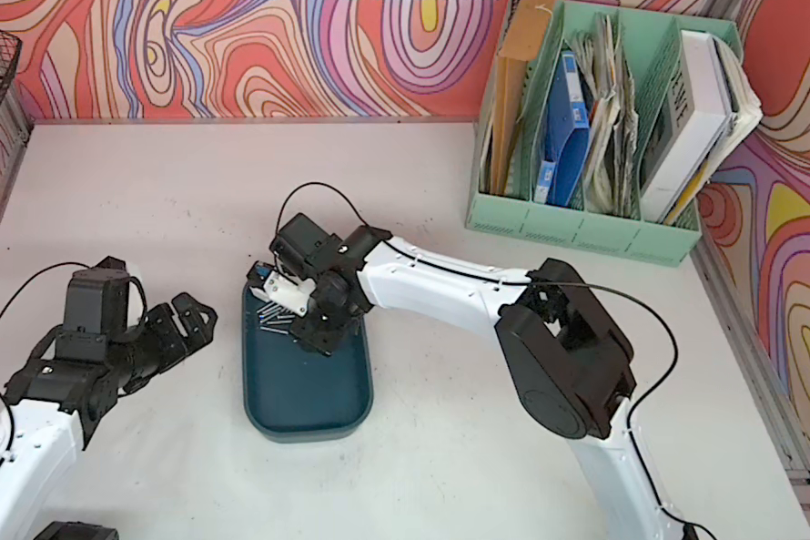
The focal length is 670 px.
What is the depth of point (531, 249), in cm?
105.6
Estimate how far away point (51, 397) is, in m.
0.567
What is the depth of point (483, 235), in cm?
106.0
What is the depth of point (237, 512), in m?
0.833
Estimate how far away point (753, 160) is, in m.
1.006
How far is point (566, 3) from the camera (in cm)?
103.9
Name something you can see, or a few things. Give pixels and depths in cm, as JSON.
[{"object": "stack of magazines", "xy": [613, 156], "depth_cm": 95.0}, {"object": "white book", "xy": [714, 101], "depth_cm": 88.4}, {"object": "green file organizer", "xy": [573, 127], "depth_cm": 91.8}, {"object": "brown folder", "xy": [531, 22], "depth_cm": 87.9}, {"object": "blue folder", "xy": [572, 128], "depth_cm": 91.8}]
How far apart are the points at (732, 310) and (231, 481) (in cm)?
79.2
